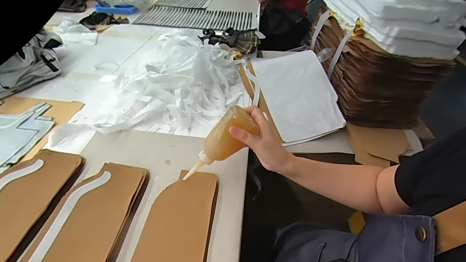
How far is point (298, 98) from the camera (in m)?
0.578
